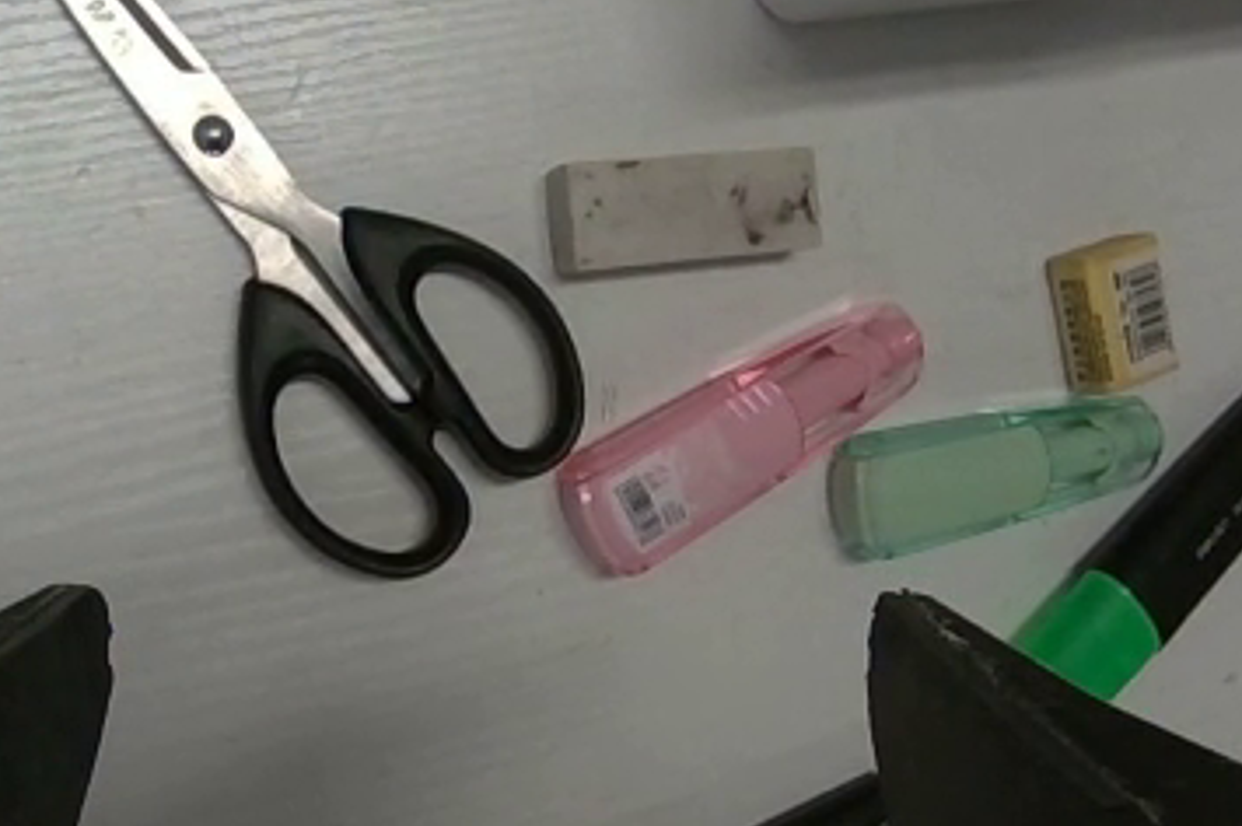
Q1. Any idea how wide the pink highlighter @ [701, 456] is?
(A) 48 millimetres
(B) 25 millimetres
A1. B

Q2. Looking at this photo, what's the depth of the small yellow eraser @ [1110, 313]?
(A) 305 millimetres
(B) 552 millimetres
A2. A

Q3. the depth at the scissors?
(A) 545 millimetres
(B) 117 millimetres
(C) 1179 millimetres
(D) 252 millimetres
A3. D

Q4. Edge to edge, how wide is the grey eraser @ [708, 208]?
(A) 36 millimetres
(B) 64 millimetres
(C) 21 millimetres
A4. C

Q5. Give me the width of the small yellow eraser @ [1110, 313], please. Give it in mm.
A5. 25 millimetres.

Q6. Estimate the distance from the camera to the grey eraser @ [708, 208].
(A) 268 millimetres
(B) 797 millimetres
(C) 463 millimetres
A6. A

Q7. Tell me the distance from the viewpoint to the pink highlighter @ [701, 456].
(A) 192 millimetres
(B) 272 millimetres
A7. B

